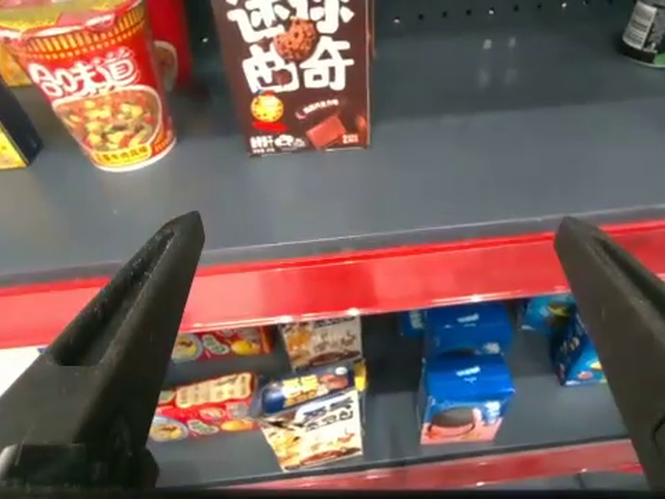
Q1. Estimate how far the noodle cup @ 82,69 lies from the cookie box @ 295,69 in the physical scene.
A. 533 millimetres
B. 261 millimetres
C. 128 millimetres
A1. C. 128 millimetres

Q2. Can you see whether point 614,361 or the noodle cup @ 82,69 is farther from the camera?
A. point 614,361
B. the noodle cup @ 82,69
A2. B. the noodle cup @ 82,69

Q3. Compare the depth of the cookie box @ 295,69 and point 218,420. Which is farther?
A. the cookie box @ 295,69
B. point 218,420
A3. B. point 218,420

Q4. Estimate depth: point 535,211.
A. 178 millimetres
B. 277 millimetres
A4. B. 277 millimetres

